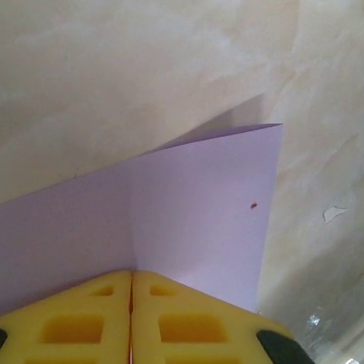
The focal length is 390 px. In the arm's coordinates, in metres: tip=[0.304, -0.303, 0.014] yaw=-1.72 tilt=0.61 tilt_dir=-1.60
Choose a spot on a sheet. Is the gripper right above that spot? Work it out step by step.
Sheet: at (193, 205)
Going straight down, the gripper lands at: (130, 288)
Offset right in the image ≈ 0.018 m
Offset up in the image ≈ 0.018 m
Image right, in the arm's axes = (cos(yaw), sin(yaw)) = (cos(-1.72), sin(-1.72)) = (-0.149, -0.989)
Image up, in the arm's axes = (-sin(yaw), cos(yaw)) = (0.989, -0.149)
Move = offset right × image right + offset up × image up = 0.018 × (-0.149, -0.989) + 0.018 × (0.989, -0.149) = (0.015, -0.020) m
New position = tip + move = (0.304, -0.303) + (0.015, -0.020) = (0.319, -0.323) m
Length of the move = √(0.015² + (-0.020)²) = 0.025 m
Lined up (within 0.02 m)? 0.025 ≥ 0.02, so no
